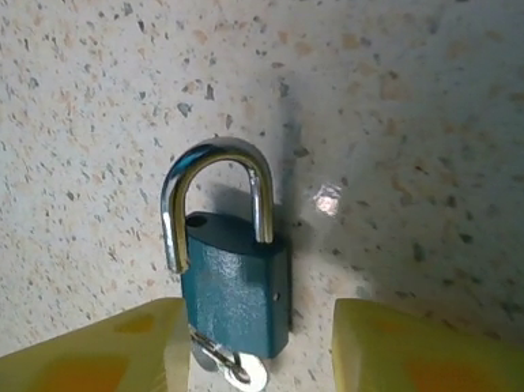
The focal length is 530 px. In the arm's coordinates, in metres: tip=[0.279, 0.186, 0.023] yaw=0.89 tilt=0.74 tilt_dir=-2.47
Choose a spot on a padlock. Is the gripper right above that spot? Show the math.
Padlock: pixel (237, 286)
Spot straight below the gripper: (303, 293)
Offset right in the picture: about -0.011 m
Offset up in the picture: about 0.000 m
Picture right, in the arm's axes = (cos(yaw), sin(yaw)) = (cos(0.89), sin(0.89)) = (0.629, 0.777)
Picture up, in the arm's axes = (-sin(yaw), cos(yaw)) = (-0.777, 0.629)
Move = offset right * picture right + offset up * picture up = -0.011 * (0.629, 0.777) + 0.000 * (-0.777, 0.629) = (-0.007, -0.009) m
Target = tip + move = (0.279, 0.186) + (-0.007, -0.009) = (0.272, 0.177) m
Length of the move = sqrt((-0.007)^2 + (-0.009)^2) = 0.011 m
Lined up (within 0.02 m)? 0.011 < 0.02, so yes
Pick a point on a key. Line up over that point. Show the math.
Key: pixel (240, 368)
Spot straight below the gripper: (303, 293)
Offset right in the picture: about -0.016 m
Offset up in the picture: about -0.026 m
Picture right, in the arm's axes = (cos(yaw), sin(yaw)) = (cos(0.89), sin(0.89)) = (0.629, 0.777)
Picture up, in the arm's axes = (-sin(yaw), cos(yaw)) = (-0.777, 0.629)
Move = offset right * picture right + offset up * picture up = -0.016 * (0.629, 0.777) + (-0.026) * (-0.777, 0.629) = (0.010, -0.029) m
Target = tip + move = (0.279, 0.186) + (0.010, -0.029) = (0.289, 0.157) m
Length of the move = sqrt(0.010^2 + (-0.029)^2) = 0.031 m
Lined up to begin with (within 0.02 m)? 0.031 >= 0.02, so no
